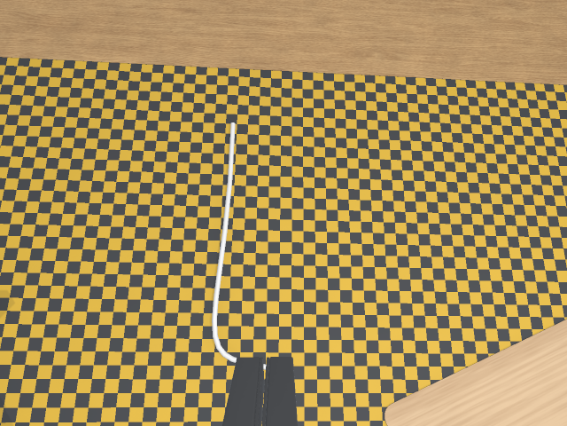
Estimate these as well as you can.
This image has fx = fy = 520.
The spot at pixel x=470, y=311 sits 437 mm from the camera.
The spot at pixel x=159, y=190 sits 456 mm from the camera.
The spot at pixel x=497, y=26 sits 1405 mm from the camera.
